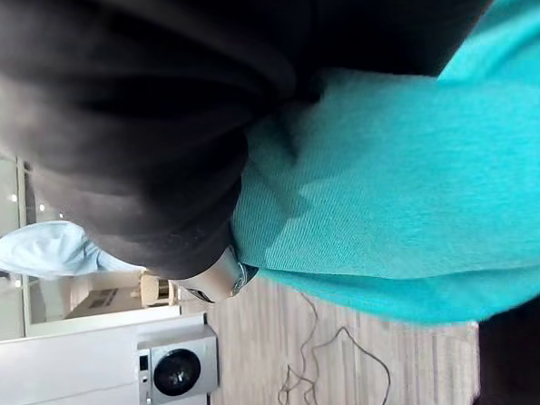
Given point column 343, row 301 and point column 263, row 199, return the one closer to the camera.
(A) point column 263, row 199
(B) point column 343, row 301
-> A
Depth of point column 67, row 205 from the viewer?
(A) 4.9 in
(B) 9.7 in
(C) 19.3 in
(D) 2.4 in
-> D
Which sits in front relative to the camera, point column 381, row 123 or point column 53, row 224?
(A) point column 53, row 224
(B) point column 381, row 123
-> B
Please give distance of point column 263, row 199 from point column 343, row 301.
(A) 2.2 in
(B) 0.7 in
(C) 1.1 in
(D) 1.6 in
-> A
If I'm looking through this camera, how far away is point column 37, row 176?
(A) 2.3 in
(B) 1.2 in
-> A
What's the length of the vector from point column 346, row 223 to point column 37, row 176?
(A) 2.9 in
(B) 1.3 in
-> A
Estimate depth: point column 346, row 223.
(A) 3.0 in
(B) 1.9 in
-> A
